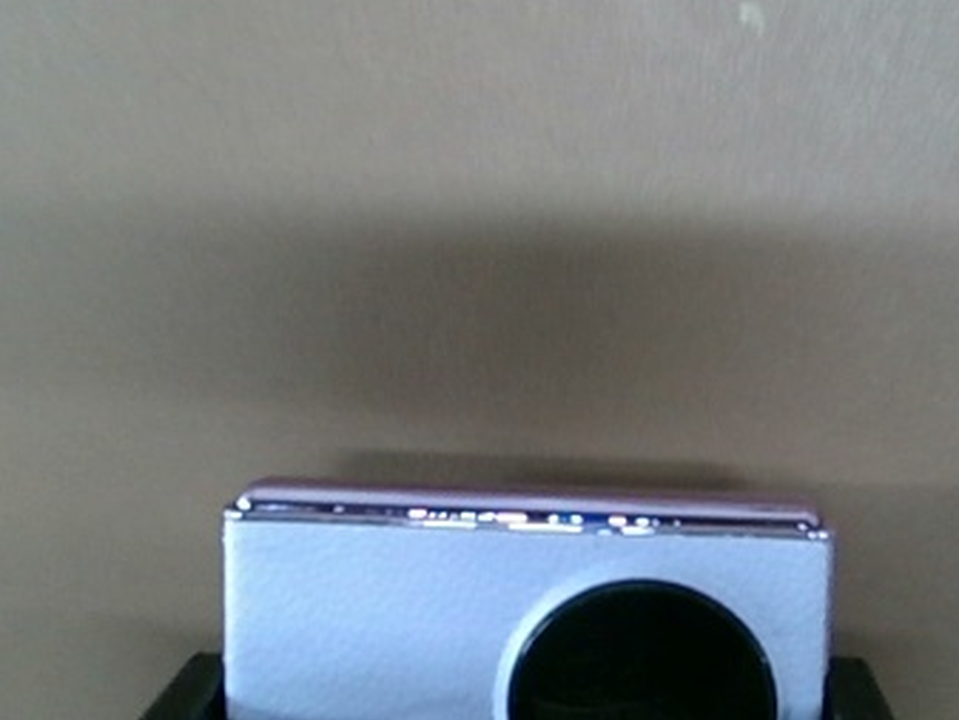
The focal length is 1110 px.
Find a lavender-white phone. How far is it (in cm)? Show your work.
Location: (527, 710)
Edge pixels: (229, 714), (820, 714)
Span in the image = 820 - 229 = 591 px
Actual span ≈ 7.0 cm
Depth = focal length * actual span / span in the image = 1110 * 7.0 / 591 = 13.1 cm
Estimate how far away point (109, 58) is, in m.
0.167
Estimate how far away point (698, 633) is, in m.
0.126
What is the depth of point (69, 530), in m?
0.176
